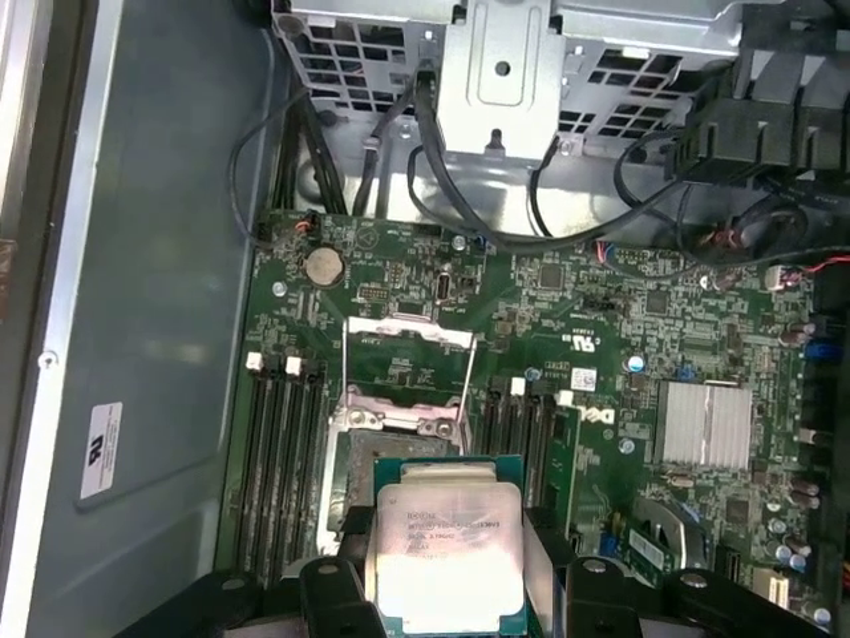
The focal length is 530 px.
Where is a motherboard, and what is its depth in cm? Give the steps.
Position in the image: (644, 395)
Opposite edges: (233, 394), (798, 425)
Size in the image = √((798 − 233)² + (425 − 394)²) = 566 px
True size ≈ 30.2 cm
Distance from the camera = focal length × true size ÷ size in the image = 530 × 30.2 ÷ 566 = 28.3 cm
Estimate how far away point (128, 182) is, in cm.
16.7
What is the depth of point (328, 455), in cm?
27.9
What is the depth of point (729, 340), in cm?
28.0
